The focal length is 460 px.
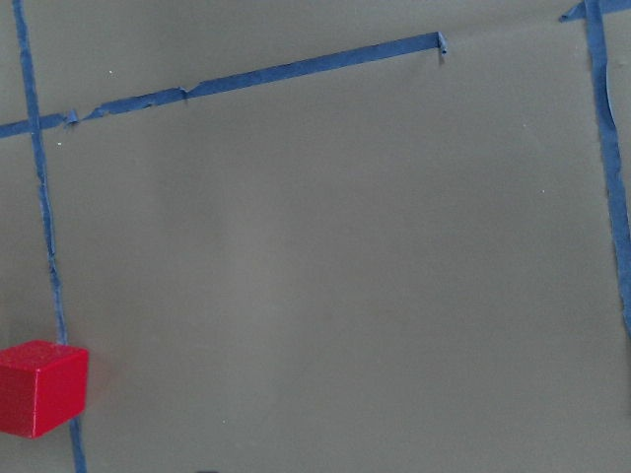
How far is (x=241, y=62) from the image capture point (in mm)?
320

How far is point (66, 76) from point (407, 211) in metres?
0.276

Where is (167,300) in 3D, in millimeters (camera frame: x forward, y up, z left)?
(336, -48, 110)

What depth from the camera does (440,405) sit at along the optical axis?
0.986 feet

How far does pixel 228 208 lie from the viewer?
32.5 centimetres

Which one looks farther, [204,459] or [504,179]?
[204,459]

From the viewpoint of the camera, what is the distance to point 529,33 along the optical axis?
284mm

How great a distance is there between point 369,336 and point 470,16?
21.8 centimetres

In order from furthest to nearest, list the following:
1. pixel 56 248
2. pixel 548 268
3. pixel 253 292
pixel 56 248
pixel 253 292
pixel 548 268

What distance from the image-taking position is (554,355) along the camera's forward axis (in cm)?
28.6

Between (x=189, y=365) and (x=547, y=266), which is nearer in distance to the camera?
(x=547, y=266)

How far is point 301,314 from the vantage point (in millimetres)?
317

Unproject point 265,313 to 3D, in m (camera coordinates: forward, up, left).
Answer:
(0.322, -0.056, 0.036)

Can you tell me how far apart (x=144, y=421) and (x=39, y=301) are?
0.409 ft

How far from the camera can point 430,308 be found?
300 millimetres

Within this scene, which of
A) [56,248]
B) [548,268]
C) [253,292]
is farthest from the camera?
[56,248]

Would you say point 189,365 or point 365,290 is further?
point 189,365

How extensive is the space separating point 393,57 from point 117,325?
0.909 ft

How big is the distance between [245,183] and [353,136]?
0.083m

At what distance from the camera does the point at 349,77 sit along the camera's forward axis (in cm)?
30.6

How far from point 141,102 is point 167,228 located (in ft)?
0.309

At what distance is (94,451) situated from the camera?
0.351 meters

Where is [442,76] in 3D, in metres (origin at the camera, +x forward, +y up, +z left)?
(0.295, 0.103, -0.081)
